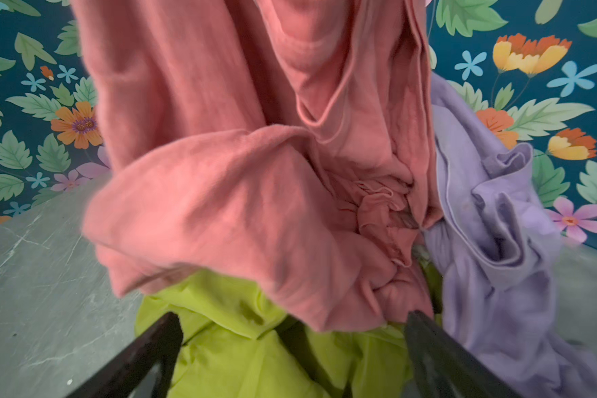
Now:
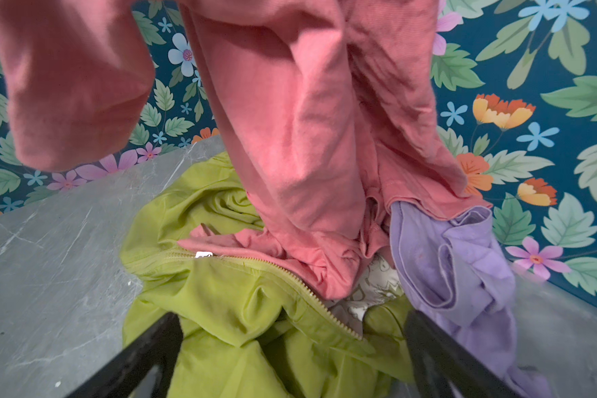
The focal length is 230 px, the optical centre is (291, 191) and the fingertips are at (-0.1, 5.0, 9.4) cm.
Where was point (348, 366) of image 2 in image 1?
[373, 348]
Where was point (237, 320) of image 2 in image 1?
[251, 311]
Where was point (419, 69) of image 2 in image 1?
out of view
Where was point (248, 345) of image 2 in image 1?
[265, 336]
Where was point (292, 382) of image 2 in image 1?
[316, 370]
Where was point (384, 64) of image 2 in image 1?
out of view
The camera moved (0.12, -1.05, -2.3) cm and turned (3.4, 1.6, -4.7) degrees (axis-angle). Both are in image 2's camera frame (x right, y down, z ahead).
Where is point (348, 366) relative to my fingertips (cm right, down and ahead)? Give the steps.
In image 1: (373, 348)
Lens distortion: small
Corrected for the turn = (373, 348) rotated by (-3.4, -1.6, 4.7) degrees = (355, 374)
Disparity in y = 374 − 366 = 8 px, too small to triangulate
Depth by eye ≈ 20.3 cm
Right of the camera ≈ 5.0 cm
Down from the camera ≈ 14.6 cm
Offset = (right, down, depth) − fingertips = (5.0, 14.6, 20.3) − (-0.1, 5.0, 9.4) = (5.1, 9.6, 10.9) cm
Would closing now pinch that exact spot? no
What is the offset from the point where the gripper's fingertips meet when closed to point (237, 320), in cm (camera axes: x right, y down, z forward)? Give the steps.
In image 1: (251, 311)
Lens distortion: small
Corrected for the turn = (251, 311) rotated by (-3.4, -1.6, 4.7) degrees = (232, 326)
Disparity in y = 326 − 320 = 6 px, too small to triangulate
Depth by eye ≈ 20.9 cm
Right of the camera ≈ -5.0 cm
Down from the camera ≈ 11.1 cm
Offset = (right, down, depth) − fingertips = (-5.0, 11.1, 20.9) − (-0.1, 5.0, 9.4) = (-4.9, 6.1, 11.5) cm
Would closing now pinch that exact spot? no
